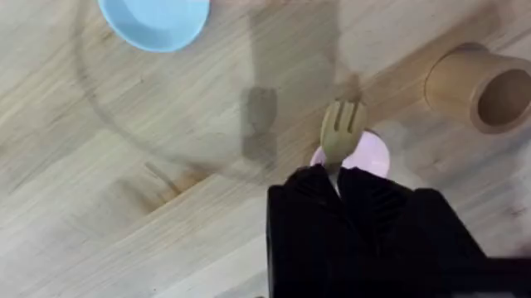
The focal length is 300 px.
How broad is the pale wooden fork in centimetres?
2.5
I'd like to know which is nearer the camera: the pale wooden fork or the light blue dish.
pale wooden fork
I'd like the real length of the pale wooden fork, please. In centimetres, please.
4.1
